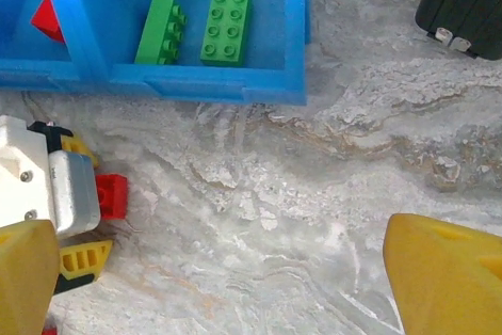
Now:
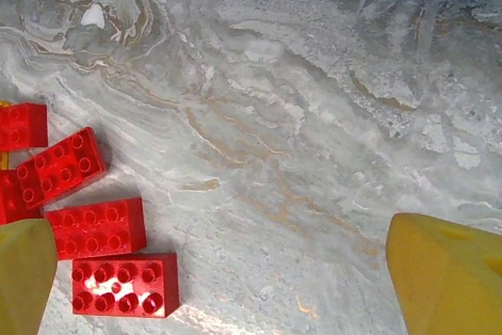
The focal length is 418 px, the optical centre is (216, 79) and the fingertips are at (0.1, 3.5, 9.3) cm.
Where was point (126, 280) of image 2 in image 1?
out of view
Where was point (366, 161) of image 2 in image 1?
[201, 232]
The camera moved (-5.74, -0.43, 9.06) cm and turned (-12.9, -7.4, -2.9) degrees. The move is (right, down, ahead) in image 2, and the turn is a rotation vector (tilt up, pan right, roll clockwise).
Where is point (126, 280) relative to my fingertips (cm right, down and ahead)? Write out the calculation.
In image 1: out of view, so can't triangulate
Estimated depth ≈ 24.5 cm
Right of the camera ≈ -5.4 cm
Down from the camera ≈ 11.9 cm
Offset = (right, down, depth) - fingertips = (-5.4, 11.9, 24.5) - (0.1, 3.5, 9.3) = (-5.5, 8.4, 15.2) cm
Would the fingertips close on that exact spot? no
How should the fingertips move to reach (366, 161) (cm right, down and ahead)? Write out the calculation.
In image 1: (201, 232)
Lens distortion: small
With the camera's turn undone = (201, 232) rotated by (12.9, 7.4, 2.9) degrees = (250, 132)
Disparity in x = 250 - 366 = -116 px
Pixels from centre = 250 - 216 = 34 px
Depth = (focal length · move right - pixels from centre · move ahead) / disparity = (418 · (-5.74) - 34 · 9.06) / (-116) = (-2399.32 - 308.04) / (-116) = -2707.36 / (-116) = 23.3 cm
Right of the camera = (x - centre x) · depth / focal length = (366 - 216) · 23.3 / 418 = 8.4 cm
Down from the camera = (y - centre y) · depth / focal length = (161 - 79) · 23.3 / 418 = 4.6 cm
Offset = (right, down, depth) - fingertips = (8.4, 4.6, 23.3) - (0.1, 3.5, 9.3) = (8.3, 1.1, 14.0) cm
Would the fingertips close on that exact spot? no
